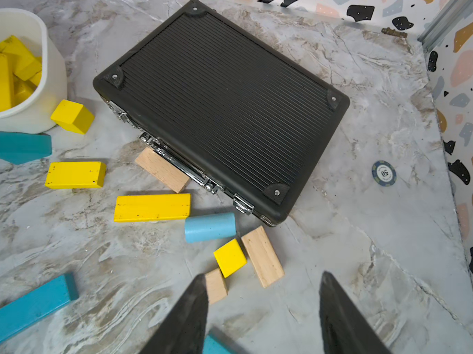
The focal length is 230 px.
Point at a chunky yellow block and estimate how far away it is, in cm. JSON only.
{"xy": [144, 208], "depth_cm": 29.2}
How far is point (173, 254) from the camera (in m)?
0.289
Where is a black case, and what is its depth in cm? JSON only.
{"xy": [227, 108], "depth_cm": 30.5}
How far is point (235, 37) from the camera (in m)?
0.350
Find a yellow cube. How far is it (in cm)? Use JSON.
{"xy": [229, 256], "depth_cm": 27.0}
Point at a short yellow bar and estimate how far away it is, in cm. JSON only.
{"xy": [69, 175], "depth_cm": 29.4}
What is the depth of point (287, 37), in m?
0.450
